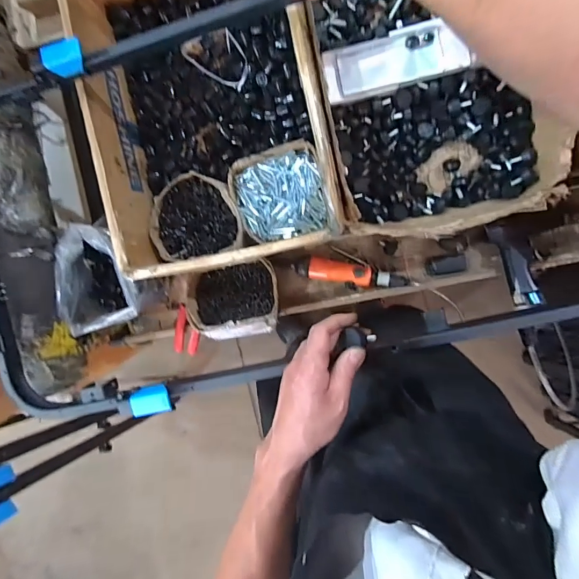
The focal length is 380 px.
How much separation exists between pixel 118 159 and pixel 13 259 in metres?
0.23

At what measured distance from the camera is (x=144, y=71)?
655 millimetres

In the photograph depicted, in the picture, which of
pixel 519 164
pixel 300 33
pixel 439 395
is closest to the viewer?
pixel 300 33

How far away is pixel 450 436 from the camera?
39.6 centimetres

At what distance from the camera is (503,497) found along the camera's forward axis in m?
0.29

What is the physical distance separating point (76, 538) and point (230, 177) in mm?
1753

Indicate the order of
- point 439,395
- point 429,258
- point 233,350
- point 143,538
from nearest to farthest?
point 439,395 < point 429,258 < point 233,350 < point 143,538

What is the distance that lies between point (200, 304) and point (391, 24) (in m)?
0.59

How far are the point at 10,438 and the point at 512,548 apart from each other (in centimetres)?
78.8

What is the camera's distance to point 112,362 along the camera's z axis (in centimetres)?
105.3

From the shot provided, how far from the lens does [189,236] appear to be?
659mm

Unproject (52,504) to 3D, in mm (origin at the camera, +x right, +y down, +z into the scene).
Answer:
(-972, 865, 1585)

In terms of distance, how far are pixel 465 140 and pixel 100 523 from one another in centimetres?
190.5

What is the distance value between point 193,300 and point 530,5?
61.8 centimetres

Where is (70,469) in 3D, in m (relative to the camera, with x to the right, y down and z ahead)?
(-0.887, 0.710, 1.553)

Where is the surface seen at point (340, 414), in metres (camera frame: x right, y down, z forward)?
(0.052, 0.129, 0.424)

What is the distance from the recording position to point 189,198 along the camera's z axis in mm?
650

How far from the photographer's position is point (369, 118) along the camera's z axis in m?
0.62

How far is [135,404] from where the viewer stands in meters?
0.51

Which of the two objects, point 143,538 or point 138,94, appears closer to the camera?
point 138,94

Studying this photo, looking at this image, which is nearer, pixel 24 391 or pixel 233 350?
pixel 24 391

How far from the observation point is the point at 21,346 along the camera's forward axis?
22.85 inches
